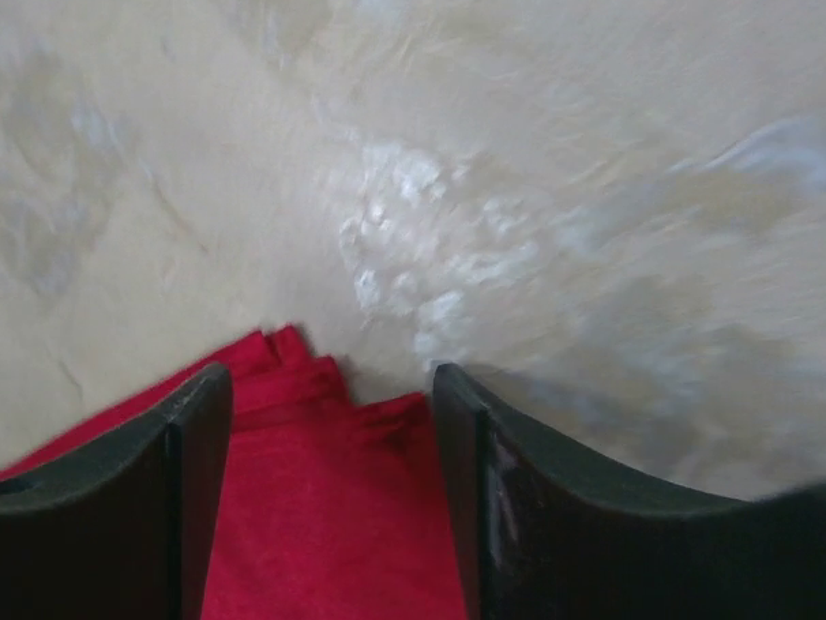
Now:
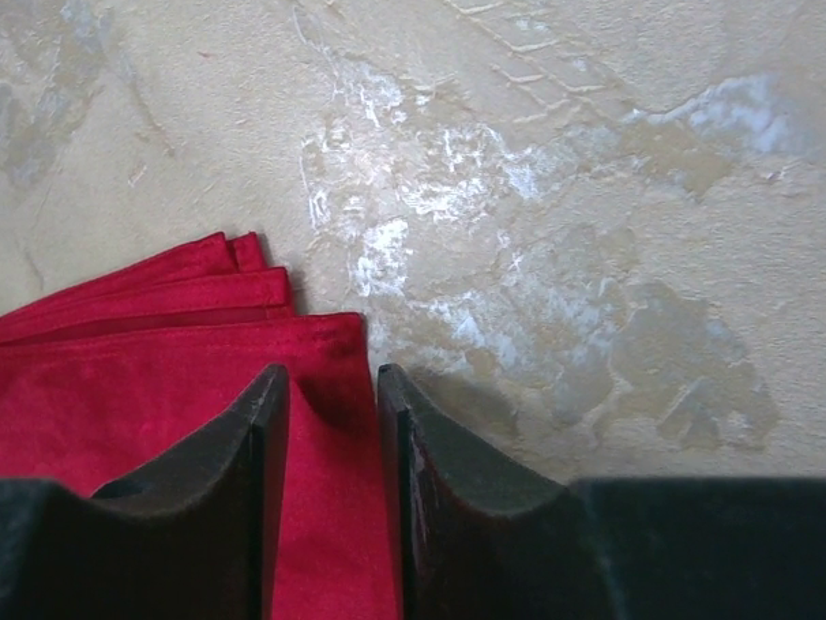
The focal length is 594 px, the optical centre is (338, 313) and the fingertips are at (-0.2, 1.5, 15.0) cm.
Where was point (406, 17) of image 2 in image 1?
[434, 89]
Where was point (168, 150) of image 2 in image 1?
[199, 246]
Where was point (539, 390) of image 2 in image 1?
[625, 445]
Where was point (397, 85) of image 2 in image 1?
[433, 157]
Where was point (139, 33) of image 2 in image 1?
[155, 133]
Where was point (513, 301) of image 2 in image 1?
[583, 360]
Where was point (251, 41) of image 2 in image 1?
[274, 129]
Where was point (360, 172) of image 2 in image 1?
[405, 249]
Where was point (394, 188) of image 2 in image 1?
[443, 261]
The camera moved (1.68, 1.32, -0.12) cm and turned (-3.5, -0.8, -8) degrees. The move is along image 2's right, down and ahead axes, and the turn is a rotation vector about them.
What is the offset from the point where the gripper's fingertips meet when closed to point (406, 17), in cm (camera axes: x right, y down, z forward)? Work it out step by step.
Match in image 1: (434, 89)
Lens distortion: small
With the camera's turn undone = (434, 89) rotated by (3.5, 0.8, 8) degrees = (479, 63)
Parallax in x = 479 - 406 = 73 px
Pixels from centre = 479 - 338 = 141 px
Depth = (focal length * move right - pixels from centre * move ahead) / parallax = (594 * 1.68 - 141 * (-0.12)) / 73 = (997.92 - (-16.92)) / 73 = 1014.84 / 73 = 13.9 cm
Right of the camera = (x - centre x) * depth / focal length = (406 - 338) * 13.9 / 594 = 1.6 cm
Down from the camera = (y - centre y) * depth / focal length = (17 - 313) * 13.9 / 594 = -6.9 cm
Offset = (right, down, depth) - fingertips = (1.6, -6.9, 13.9) - (-0.2, 1.5, 15.0) = (1.8, -8.4, -1.1) cm
Between the fingers? no
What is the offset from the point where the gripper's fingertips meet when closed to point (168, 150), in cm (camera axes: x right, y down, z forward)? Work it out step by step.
Match in image 1: (199, 246)
Lens distortion: small
With the camera's turn undone = (199, 246) rotated by (3.5, 0.8, 8) degrees = (220, 191)
Parallax in x = 220 - 168 = 52 px
Pixels from centre = 220 - 338 = -118 px
Depth = (focal length * move right - pixels from centre * move ahead) / parallax = (594 * 1.68 - (-118) * (-0.12)) / 52 = (997.92 - 14.16) / 52 = 983.76 / 52 = 18.9 cm
Right of the camera = (x - centre x) * depth / focal length = (168 - 338) * 18.9 / 594 = -5.4 cm
Down from the camera = (y - centre y) * depth / focal length = (150 - 313) * 18.9 / 594 = -5.2 cm
Offset = (right, down, depth) - fingertips = (-5.4, -5.2, 18.9) - (-0.2, 1.5, 15.0) = (-5.2, -6.7, 3.9) cm
Between the fingers? no
